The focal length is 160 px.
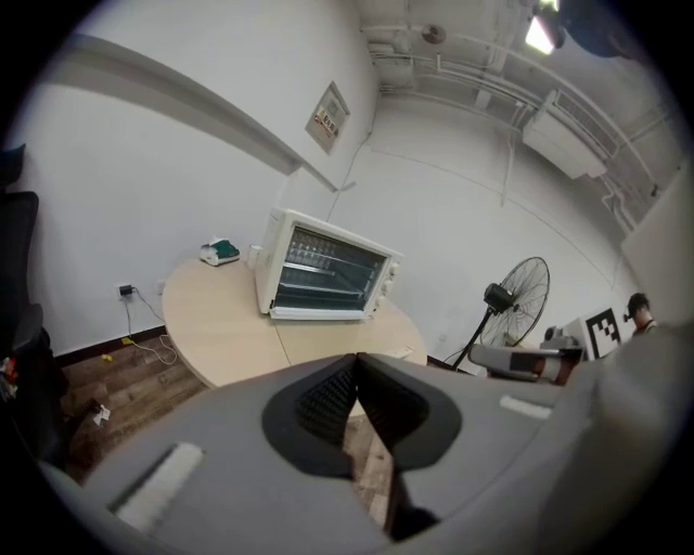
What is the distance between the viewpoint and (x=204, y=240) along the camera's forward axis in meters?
0.814

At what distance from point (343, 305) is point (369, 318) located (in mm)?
139

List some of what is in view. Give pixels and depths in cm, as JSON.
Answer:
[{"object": "oven", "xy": [322, 273], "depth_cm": 68.1}]

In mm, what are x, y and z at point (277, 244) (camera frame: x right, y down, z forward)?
(-153, -68, 324)

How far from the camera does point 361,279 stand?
598mm

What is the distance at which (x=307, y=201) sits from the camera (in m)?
1.458

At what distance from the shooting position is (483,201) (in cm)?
139.7

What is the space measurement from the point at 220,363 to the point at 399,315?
72.2 centimetres

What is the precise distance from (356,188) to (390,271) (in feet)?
5.198

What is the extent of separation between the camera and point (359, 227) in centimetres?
179.2

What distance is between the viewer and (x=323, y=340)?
1.298ft

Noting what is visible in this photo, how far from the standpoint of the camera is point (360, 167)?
1.723 m

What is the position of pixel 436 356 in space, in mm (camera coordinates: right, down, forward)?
(1023, 944, 1682)

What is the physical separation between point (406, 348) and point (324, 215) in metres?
1.718

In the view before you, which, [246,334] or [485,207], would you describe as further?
[485,207]

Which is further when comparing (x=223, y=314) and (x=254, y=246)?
(x=254, y=246)

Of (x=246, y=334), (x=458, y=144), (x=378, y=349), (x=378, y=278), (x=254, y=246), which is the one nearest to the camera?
(x=246, y=334)

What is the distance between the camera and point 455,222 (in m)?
1.512
